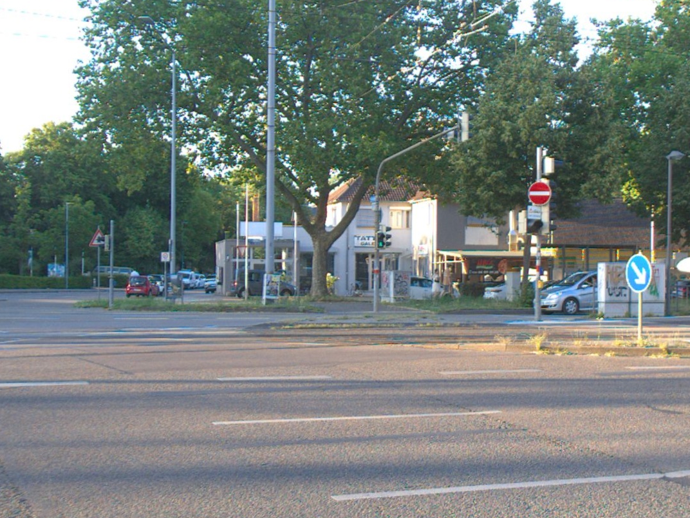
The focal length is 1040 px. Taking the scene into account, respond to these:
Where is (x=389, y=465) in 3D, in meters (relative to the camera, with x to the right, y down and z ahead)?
(0.29, 1.31, 6.89)

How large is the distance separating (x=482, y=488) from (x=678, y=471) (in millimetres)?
1536

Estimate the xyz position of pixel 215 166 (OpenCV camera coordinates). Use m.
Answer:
(-6.59, -4.47, 53.01)

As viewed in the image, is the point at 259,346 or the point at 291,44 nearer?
the point at 259,346

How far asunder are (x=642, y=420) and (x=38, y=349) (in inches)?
315

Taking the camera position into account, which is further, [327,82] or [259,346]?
[327,82]

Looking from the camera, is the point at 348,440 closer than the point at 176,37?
Yes

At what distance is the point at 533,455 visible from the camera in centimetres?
734

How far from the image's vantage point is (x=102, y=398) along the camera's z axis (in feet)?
31.2

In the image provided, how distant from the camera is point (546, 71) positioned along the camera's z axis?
132ft

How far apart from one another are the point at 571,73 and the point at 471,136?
182 inches

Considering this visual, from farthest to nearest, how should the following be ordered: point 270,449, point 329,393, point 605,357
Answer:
point 605,357 → point 329,393 → point 270,449

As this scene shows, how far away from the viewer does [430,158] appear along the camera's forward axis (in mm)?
46774

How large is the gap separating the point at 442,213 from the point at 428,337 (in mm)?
54407

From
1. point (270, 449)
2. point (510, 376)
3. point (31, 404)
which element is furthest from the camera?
point (510, 376)

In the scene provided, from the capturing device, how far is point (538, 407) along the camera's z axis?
31.9 ft

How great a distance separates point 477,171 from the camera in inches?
1599

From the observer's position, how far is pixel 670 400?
10.2 metres

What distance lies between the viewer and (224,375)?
37.2 feet

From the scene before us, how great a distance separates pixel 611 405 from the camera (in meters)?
9.74

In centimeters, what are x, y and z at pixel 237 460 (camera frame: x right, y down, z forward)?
(-74, 131, 708)

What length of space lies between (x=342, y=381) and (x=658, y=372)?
4.08m

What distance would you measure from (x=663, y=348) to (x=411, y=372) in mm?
5316
